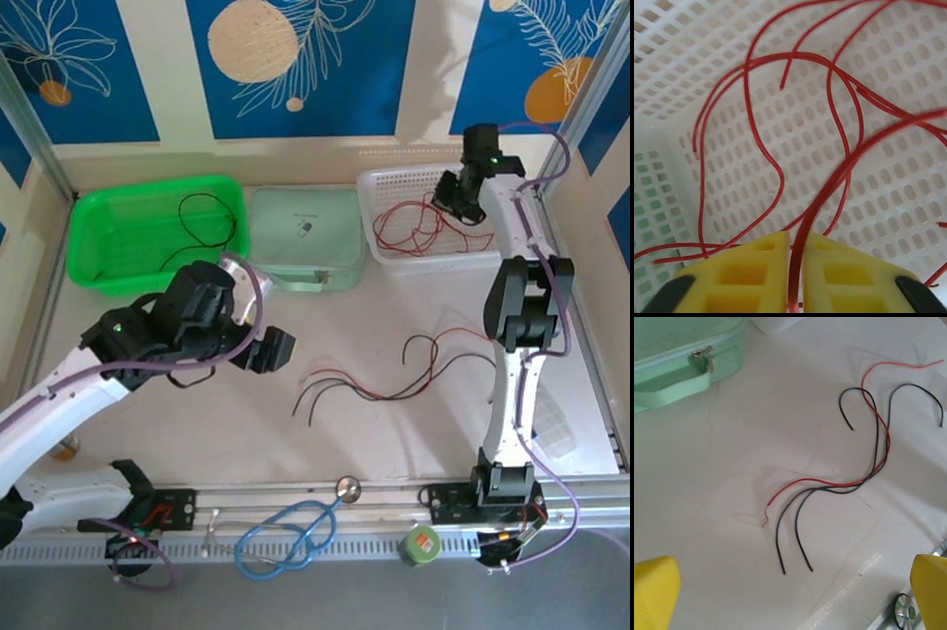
Prompt: Need depth of the white basket located at [764, 115] from the camera. Answer in cm.
Response: It's roughly 21.8 centimetres from the lens.

Prompt: Q: lateral offset of the white basket located at [764, 115] from the end effector's fingertips. Answer in cm.
Response: Maybe 2.4 centimetres left.

